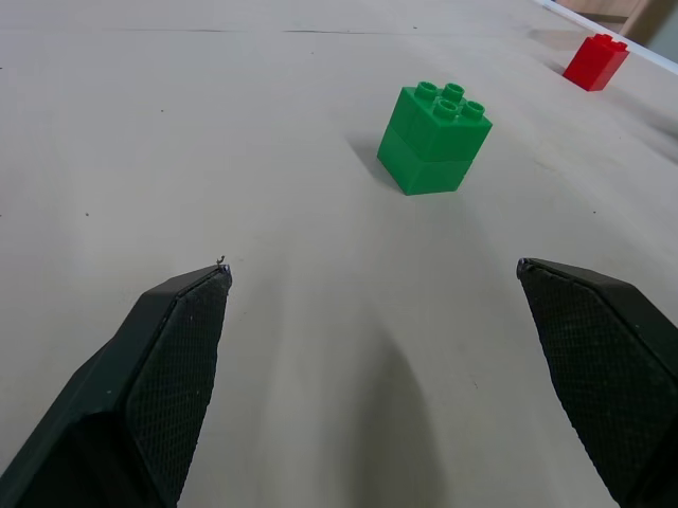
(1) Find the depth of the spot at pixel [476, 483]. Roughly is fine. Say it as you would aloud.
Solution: one hundred six millimetres
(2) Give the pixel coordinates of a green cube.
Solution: [434, 139]
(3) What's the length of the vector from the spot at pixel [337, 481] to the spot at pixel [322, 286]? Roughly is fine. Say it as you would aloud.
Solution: sixty-one millimetres
